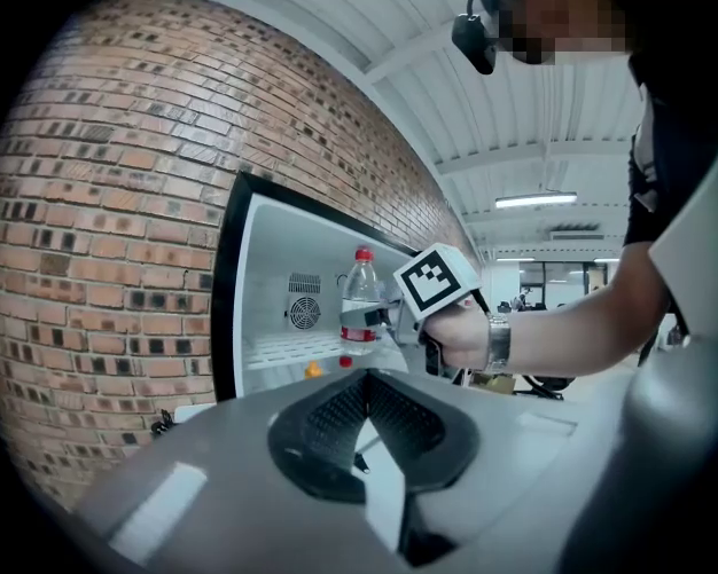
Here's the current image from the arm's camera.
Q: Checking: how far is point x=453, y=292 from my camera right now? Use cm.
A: 16.3
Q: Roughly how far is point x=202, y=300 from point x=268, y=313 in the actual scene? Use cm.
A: 22.7
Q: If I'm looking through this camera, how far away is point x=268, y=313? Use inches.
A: 14.2
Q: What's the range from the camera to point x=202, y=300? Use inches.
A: 14.9
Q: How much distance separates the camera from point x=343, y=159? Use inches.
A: 28.4
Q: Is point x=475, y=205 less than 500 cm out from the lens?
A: yes
